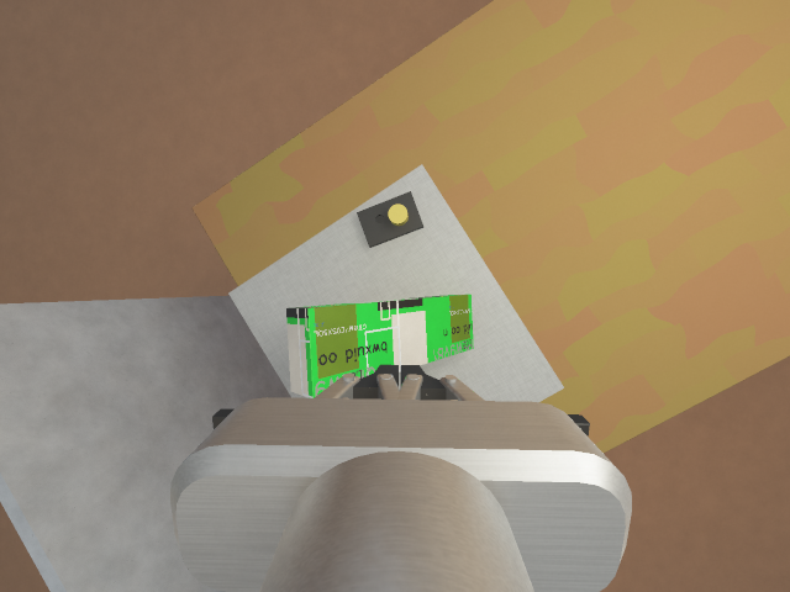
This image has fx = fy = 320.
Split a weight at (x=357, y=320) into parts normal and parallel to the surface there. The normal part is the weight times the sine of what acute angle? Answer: about 39°
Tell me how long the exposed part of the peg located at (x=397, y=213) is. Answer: about 1.8 centimeters
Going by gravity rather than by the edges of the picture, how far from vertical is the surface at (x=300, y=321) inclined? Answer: about 51°
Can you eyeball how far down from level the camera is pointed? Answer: about 84°
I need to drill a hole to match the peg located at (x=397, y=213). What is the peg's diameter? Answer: about 2.8 centimeters
